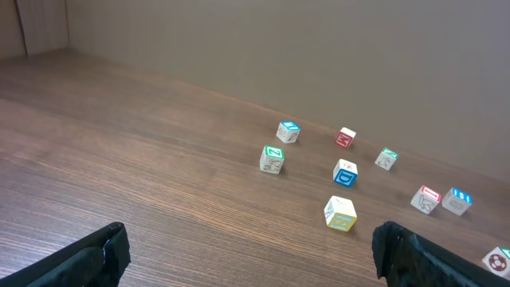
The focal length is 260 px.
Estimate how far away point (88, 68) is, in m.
0.556
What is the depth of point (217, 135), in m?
0.458
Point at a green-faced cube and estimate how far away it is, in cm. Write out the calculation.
Pixel: (272, 158)
Edge pixels: (268, 172), (275, 147)
Size in pixels = √((275 − 268)² + (172 − 147)²) = 26 px
True size ≈ 4.1 cm
Distance = focal length × true size / size in pixels = 260 × 4.1 / 26 = 41.0 cm
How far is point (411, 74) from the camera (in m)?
0.538
